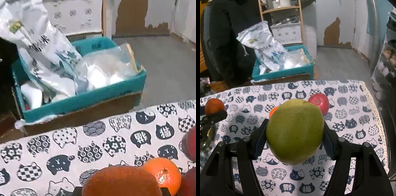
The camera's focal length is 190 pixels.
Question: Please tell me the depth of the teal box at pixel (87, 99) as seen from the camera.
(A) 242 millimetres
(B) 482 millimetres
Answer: B

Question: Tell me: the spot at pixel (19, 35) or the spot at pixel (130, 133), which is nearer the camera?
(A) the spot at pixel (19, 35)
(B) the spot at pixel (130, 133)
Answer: B

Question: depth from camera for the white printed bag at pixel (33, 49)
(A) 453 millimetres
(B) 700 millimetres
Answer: A

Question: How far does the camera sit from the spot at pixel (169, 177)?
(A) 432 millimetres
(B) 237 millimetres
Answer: B

